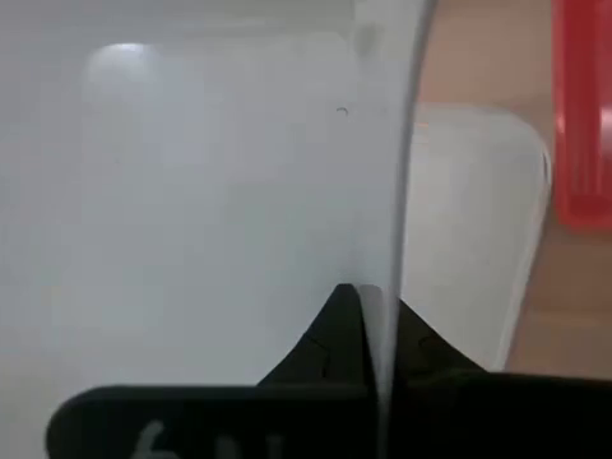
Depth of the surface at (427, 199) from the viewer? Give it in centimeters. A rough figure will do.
approx. 29 centimeters

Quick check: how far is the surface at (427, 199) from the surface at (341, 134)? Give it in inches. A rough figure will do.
approx. 6 inches

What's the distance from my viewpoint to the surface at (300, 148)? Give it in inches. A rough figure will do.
approx. 7 inches

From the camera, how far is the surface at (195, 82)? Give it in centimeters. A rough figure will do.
approx. 17 centimeters

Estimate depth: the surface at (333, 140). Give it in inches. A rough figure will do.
approx. 7 inches

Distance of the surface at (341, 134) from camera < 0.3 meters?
yes

